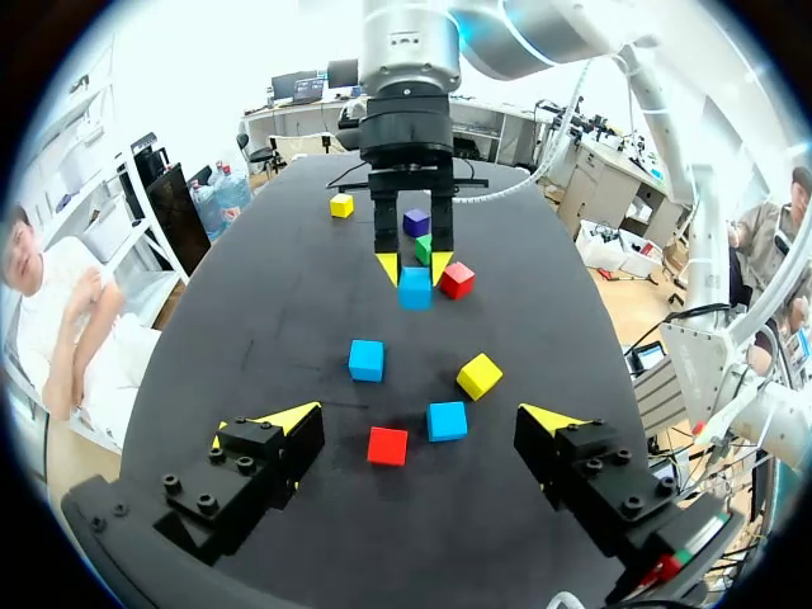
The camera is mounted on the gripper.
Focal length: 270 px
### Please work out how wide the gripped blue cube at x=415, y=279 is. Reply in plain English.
About 31 mm, judging by the image.

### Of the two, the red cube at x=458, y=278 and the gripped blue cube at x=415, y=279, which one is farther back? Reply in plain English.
The red cube sits farther back.

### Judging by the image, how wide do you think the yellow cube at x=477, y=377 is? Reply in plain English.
It measures about 37 mm.

